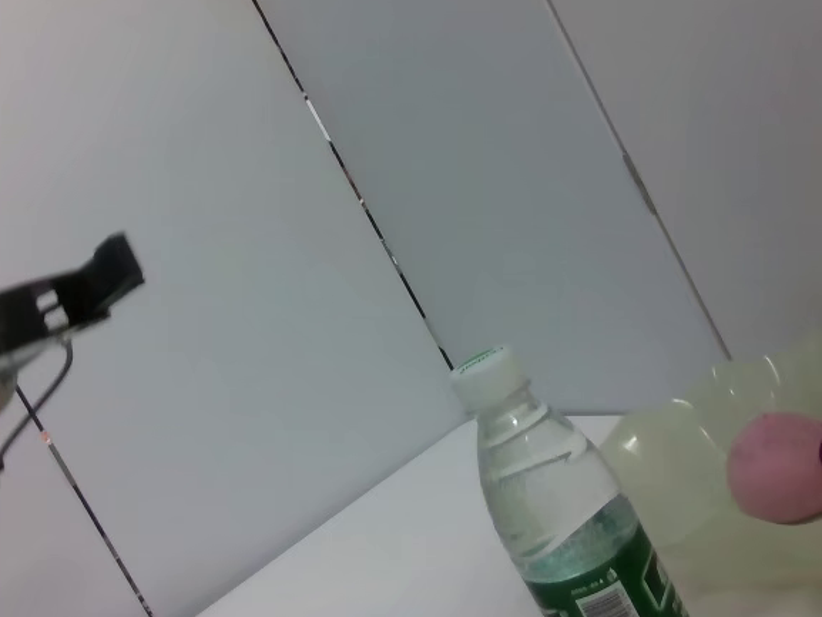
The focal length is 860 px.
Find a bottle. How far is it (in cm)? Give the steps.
Pixel: (560, 526)
Opposite edges: (499, 534), (611, 475)
Size in pixels = √((611 - 499)² + (534 - 475)²) = 127 px
Physical size ≈ 5.7 cm
Depth = focal length × physical size / size in pixels = 860 × 5.7 / 127 = 38.6 cm
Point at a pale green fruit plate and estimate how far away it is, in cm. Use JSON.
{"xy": [666, 469], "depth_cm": 55.3}
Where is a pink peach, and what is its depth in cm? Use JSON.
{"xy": [777, 466], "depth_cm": 46.6}
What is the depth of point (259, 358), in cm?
90.5
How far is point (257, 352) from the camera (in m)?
0.905
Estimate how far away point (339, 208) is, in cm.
95.8
